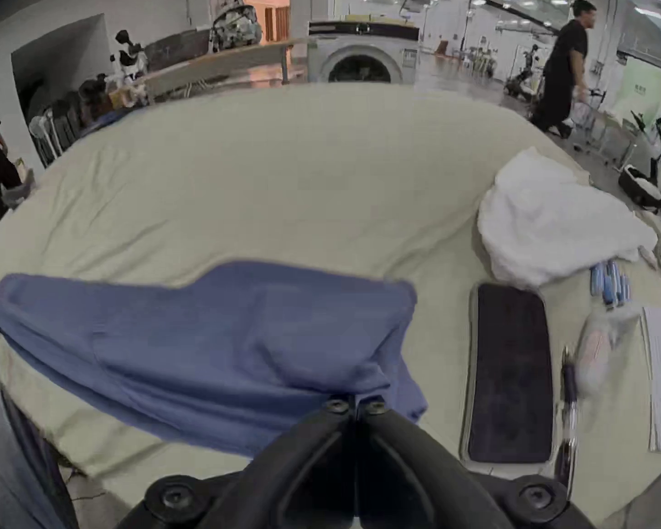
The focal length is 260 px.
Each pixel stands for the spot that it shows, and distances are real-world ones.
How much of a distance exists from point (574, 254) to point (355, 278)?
0.26 m

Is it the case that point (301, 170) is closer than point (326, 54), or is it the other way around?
point (301, 170)

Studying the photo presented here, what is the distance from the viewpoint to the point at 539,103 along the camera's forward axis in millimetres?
2402

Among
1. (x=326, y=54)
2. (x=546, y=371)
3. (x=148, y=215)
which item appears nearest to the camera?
(x=546, y=371)

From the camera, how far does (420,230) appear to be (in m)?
0.27

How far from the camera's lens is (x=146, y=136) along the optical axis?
0.56 m

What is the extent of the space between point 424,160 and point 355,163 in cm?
11.2

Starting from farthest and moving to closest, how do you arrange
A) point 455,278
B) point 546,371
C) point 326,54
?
1. point 326,54
2. point 455,278
3. point 546,371

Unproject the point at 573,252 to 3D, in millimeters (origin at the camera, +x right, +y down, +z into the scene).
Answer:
(284, -19, 214)

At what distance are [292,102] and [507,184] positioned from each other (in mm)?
563

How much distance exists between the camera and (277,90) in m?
0.73

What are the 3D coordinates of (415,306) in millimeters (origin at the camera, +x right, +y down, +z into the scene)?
(73, 36, 214)

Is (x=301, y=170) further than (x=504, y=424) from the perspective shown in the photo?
Yes

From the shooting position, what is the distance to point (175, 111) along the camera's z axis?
2.351 ft

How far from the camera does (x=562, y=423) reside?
12.2 cm

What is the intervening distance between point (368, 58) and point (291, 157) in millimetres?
1214

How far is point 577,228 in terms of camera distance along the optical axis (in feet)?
0.79

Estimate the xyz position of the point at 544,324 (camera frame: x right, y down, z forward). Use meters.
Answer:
(0.196, 0.054, 0.180)

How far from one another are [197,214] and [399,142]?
1.132 feet

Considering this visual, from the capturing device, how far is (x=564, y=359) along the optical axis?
0.16 metres

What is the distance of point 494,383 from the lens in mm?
157

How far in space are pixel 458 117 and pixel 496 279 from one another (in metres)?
0.53

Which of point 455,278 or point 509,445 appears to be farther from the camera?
point 455,278
